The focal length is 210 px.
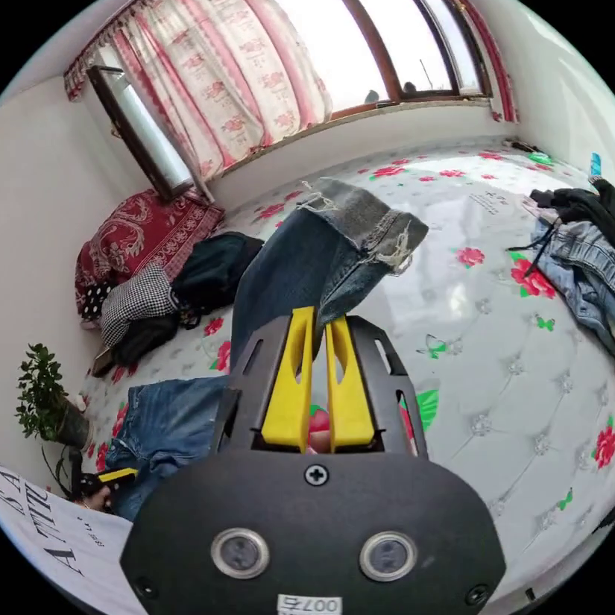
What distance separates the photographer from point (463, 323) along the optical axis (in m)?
0.456

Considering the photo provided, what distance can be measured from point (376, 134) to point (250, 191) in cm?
149.0

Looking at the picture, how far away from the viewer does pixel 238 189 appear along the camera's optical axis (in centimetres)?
208.8

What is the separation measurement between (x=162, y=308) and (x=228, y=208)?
1775 mm

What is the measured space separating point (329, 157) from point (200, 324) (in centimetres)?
200.1

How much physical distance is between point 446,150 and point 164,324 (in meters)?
2.774

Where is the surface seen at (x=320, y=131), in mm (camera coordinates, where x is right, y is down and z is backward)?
(118, -1707, -1618)

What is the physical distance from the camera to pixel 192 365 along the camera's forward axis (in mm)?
777

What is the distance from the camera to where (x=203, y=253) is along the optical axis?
1002 millimetres

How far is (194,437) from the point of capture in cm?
51.2

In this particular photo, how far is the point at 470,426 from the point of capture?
0.302 m

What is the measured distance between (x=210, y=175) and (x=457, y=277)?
2.500 meters

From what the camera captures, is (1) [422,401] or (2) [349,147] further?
(2) [349,147]

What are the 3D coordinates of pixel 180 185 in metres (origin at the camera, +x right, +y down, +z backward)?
(-1.344, -1.302, -1.771)

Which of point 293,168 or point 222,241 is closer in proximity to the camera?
point 222,241

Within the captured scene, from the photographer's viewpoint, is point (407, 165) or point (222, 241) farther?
point (407, 165)

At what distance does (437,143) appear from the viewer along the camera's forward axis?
1.592 metres

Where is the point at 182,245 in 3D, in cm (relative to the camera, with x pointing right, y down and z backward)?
(-120.4, -60.0, -176.3)

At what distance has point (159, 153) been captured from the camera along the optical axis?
4.831 ft

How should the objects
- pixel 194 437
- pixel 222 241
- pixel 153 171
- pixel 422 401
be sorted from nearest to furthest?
pixel 422 401 → pixel 194 437 → pixel 222 241 → pixel 153 171

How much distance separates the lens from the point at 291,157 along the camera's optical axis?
72.33 inches

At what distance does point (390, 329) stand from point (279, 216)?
135.3 centimetres

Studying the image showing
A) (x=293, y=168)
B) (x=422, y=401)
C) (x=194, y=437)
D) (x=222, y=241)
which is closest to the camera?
(x=422, y=401)
